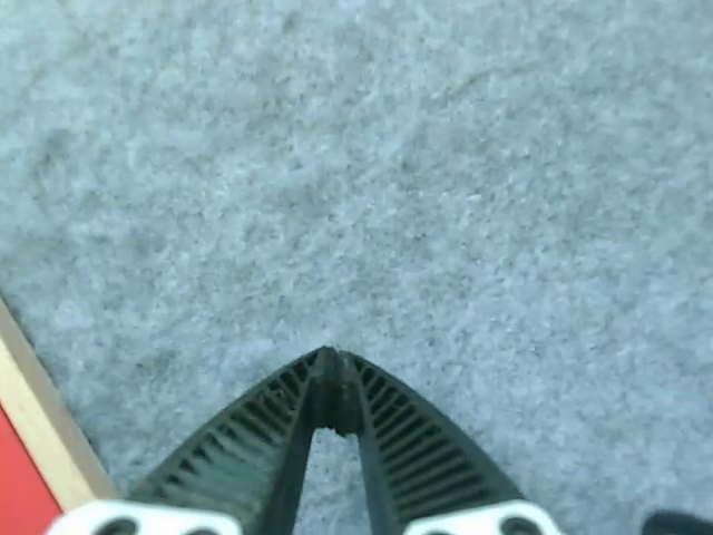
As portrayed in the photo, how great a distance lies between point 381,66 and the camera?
13.9 centimetres

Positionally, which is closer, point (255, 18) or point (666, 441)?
point (666, 441)

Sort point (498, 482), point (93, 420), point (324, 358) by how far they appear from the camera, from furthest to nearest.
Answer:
point (93, 420), point (324, 358), point (498, 482)

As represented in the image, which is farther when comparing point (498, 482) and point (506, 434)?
point (506, 434)

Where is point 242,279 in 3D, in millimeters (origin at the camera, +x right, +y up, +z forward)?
(-35, -3, 140)

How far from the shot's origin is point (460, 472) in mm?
86

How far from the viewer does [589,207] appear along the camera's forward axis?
0.130 metres

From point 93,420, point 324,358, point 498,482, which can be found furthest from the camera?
point 93,420

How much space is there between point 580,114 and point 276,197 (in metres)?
0.084

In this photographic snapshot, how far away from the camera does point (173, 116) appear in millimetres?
147

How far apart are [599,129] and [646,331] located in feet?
0.173

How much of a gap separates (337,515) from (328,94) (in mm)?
113

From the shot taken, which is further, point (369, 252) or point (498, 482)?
point (369, 252)

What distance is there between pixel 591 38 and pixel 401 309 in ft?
0.287

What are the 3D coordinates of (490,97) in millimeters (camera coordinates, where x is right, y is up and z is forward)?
(32, 46, 135)

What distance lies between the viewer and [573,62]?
0.438ft

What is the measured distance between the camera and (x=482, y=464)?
0.288ft

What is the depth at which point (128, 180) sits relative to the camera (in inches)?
5.77

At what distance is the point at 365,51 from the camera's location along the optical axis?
14.1 centimetres

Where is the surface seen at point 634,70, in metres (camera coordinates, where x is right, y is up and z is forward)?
(0.069, 0.052, 0.132)

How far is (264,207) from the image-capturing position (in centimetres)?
14.1

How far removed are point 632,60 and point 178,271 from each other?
0.442ft

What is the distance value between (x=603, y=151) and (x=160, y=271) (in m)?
0.124
